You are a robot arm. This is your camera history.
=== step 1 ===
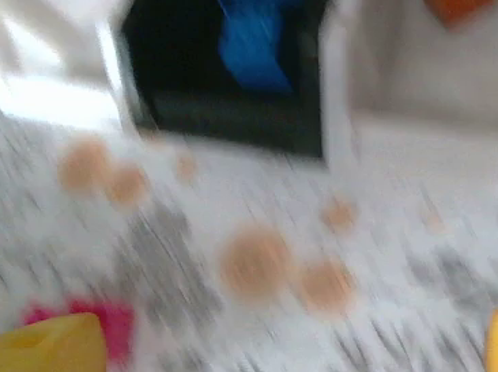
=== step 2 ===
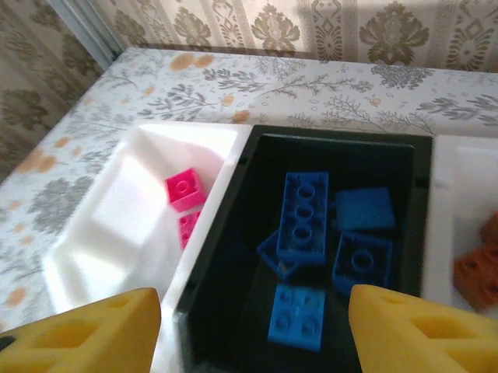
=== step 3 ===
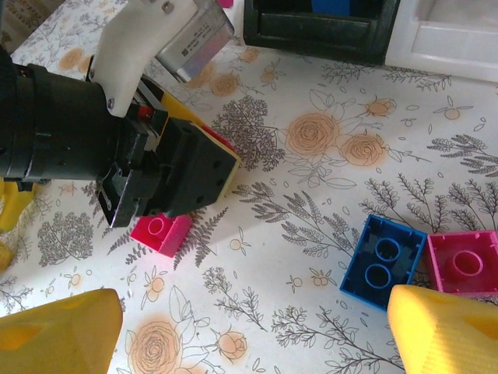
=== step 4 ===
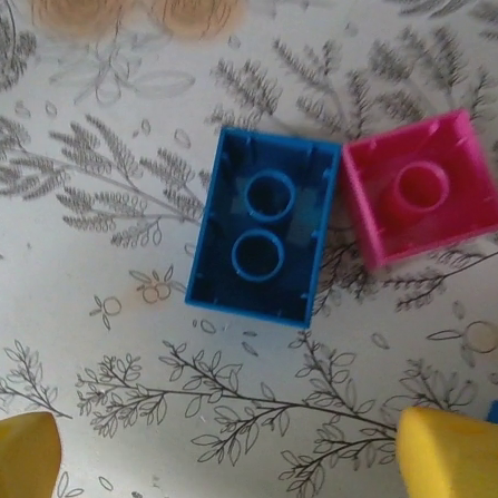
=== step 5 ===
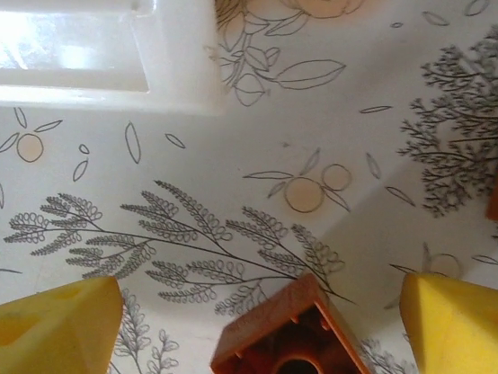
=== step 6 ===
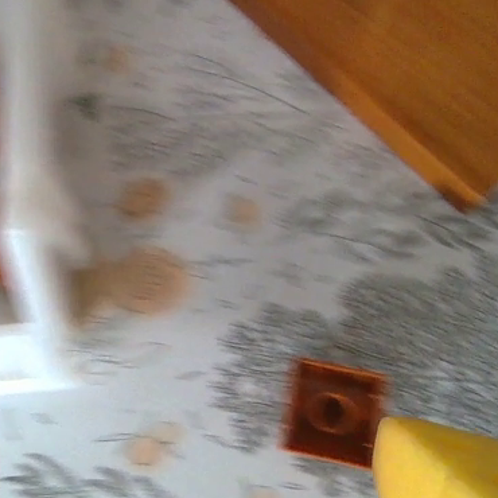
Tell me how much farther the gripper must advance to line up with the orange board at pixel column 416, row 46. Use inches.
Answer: 6.9 inches
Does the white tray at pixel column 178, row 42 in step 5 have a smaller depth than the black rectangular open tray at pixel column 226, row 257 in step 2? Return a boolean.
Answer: True
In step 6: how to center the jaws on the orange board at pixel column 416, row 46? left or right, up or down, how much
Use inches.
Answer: 4.1 inches right, 2.2 inches up
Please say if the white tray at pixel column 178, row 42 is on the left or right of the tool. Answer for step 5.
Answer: Left
